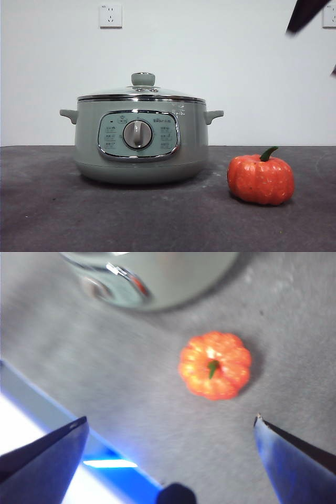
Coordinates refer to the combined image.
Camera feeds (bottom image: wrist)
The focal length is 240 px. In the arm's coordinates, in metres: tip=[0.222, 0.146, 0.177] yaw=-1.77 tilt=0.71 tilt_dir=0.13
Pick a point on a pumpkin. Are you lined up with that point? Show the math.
Pumpkin: pixel (214, 365)
Going straight down, the gripper lands at: (208, 437)
Offset right in the image ≈ 0.016 m
Offset up in the image ≈ 0.072 m
Image right, in the arm's axes = (cos(yaw), sin(yaw)) = (cos(-1.77), sin(-1.77)) = (-0.198, -0.980)
Image up, in the arm's axes = (-sin(yaw), cos(yaw)) = (0.980, -0.198)
Move = offset right × image right + offset up × image up = 0.016 × (-0.198, -0.980) + 0.072 × (0.980, -0.198) = (0.067, -0.030) m
Target = tip + move = (0.222, 0.146) + (0.067, -0.030) = (0.289, 0.116) m
Distance to move = √(0.067² + (-0.030)²) = 0.073 m
Lined up (within 0.02 m)? 0.073 ≥ 0.02, so no
